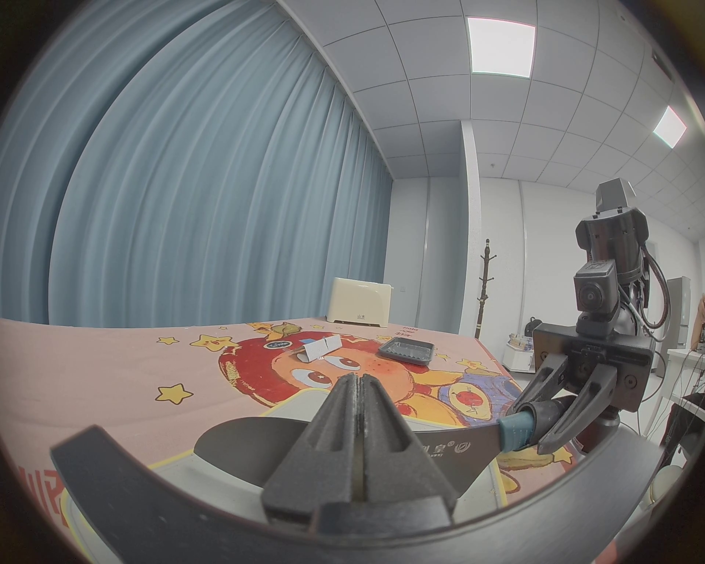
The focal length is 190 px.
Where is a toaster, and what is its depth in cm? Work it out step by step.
Location: (361, 302)
Endpoints: (330, 299), (389, 306)
Size in the image = √((389 - 330)² + (306 - 299)²) = 59 px
True size ≈ 21.9 cm
Depth = focal length × true size / size in the image = 190 × 21.9 / 59 = 70.5 cm
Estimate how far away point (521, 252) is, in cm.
211.3
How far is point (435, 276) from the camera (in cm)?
268.0
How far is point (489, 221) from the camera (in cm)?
233.1
